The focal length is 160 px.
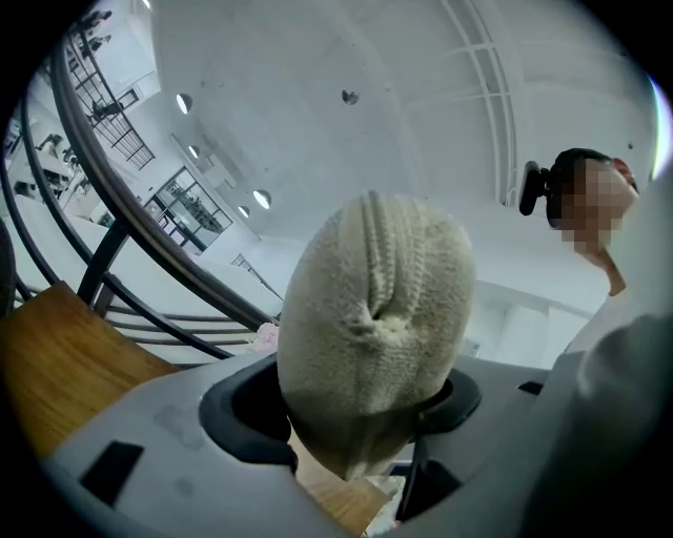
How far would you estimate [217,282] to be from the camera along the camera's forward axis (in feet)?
1.43

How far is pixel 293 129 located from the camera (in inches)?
100.19

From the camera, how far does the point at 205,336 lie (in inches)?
58.01

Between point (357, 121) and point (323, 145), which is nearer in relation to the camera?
point (357, 121)

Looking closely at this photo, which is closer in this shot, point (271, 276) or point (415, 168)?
point (415, 168)

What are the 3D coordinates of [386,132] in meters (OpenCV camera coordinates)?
(0.661, -1.935, 1.857)

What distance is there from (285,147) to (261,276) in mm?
3224

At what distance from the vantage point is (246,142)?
128.90 inches

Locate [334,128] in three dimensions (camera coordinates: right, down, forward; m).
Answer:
(-0.099, -2.351, 2.213)

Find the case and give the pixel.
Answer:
[373,305]

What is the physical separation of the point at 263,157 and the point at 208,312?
158.37 inches

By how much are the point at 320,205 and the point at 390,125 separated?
2.73 meters

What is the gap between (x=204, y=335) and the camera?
57.63 inches

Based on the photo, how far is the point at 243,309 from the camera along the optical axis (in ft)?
1.61

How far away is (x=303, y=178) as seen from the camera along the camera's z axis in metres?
3.58

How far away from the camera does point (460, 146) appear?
4.519 feet

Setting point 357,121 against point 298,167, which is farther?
point 298,167

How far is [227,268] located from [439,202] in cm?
307.5
